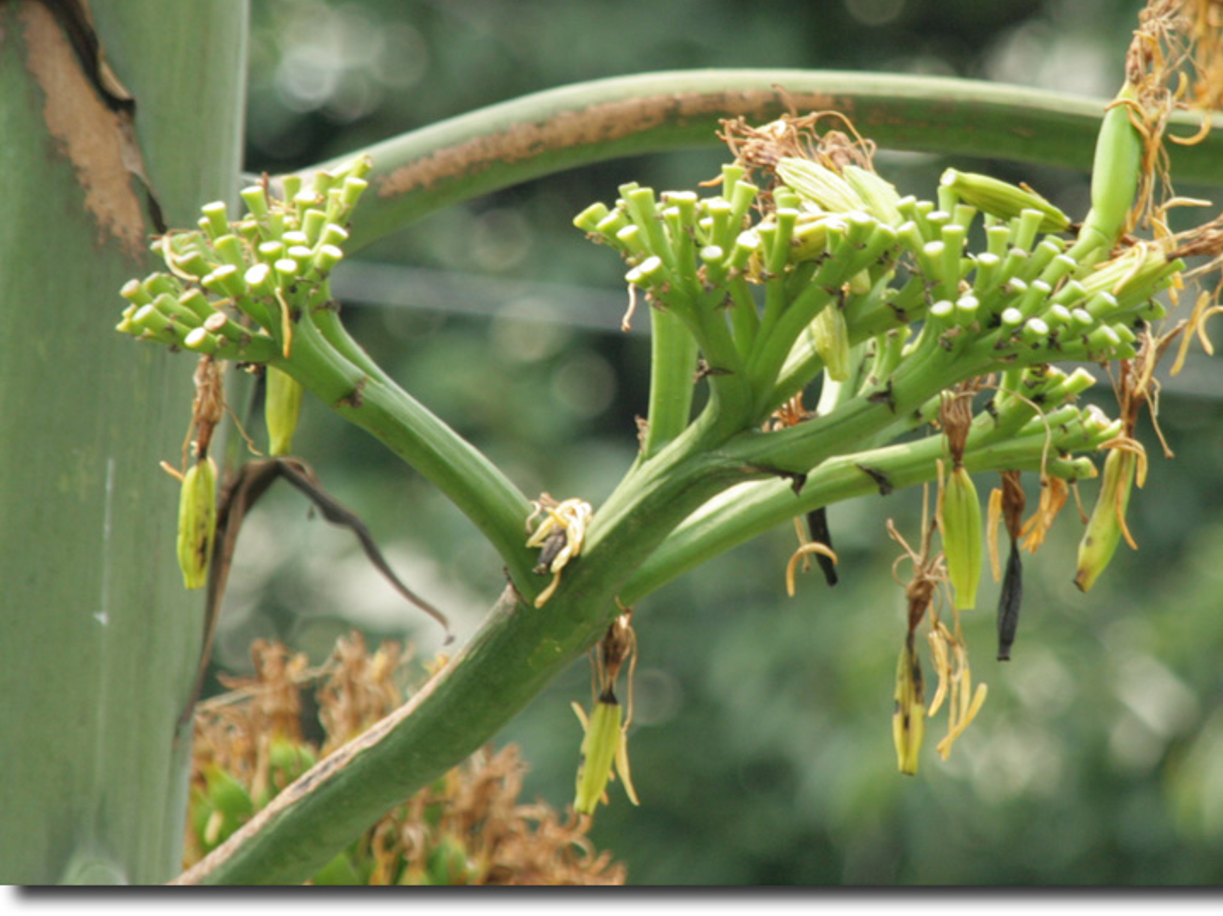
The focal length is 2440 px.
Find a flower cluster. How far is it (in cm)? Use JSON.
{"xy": [248, 270], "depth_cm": 53.5}
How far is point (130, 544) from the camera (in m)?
0.660
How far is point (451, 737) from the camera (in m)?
0.591
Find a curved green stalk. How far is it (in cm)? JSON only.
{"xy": [858, 96], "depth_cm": 70.8}
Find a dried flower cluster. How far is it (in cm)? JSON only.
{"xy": [406, 834], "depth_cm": 79.2}
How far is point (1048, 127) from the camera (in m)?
0.725
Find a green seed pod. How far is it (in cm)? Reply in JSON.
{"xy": [1114, 174], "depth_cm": 57.4}
